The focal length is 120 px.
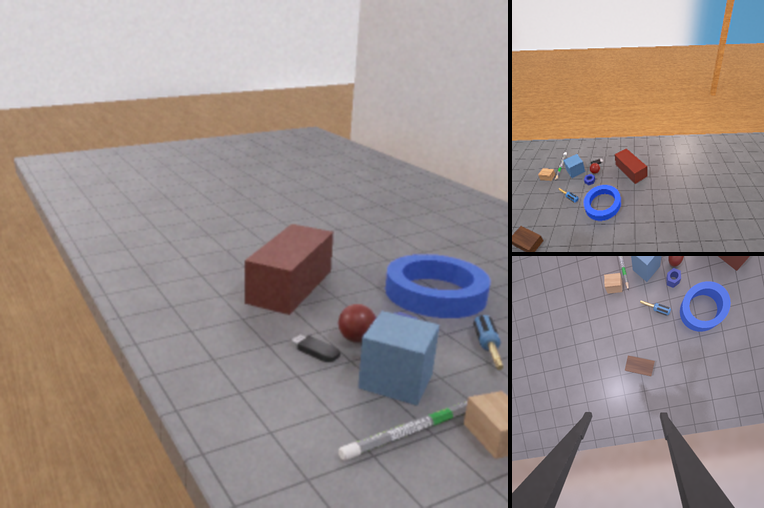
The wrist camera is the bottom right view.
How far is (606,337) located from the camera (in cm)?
34.4

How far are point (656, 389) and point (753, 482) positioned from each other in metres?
0.30

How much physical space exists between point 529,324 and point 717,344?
532mm

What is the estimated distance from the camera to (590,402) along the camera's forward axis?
0.35 metres

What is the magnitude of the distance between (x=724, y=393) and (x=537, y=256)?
64.9 cm

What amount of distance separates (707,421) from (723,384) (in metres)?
0.10

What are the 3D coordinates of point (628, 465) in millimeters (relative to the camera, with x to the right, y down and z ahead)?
(-32, 280, 418)

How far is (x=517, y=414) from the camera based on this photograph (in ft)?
1.20

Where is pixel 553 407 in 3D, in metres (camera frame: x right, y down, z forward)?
(-0.251, 0.074, 0.359)

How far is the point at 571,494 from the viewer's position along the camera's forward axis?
1.113 feet

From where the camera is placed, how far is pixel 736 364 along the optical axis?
328 mm

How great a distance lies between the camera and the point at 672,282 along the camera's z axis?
31.4 centimetres

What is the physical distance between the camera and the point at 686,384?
33.6cm

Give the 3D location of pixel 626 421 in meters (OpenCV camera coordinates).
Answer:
(-0.033, 0.110, 0.348)

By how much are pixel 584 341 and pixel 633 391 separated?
197 mm

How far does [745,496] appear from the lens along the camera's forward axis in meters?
0.26

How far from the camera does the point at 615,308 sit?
0.34 meters
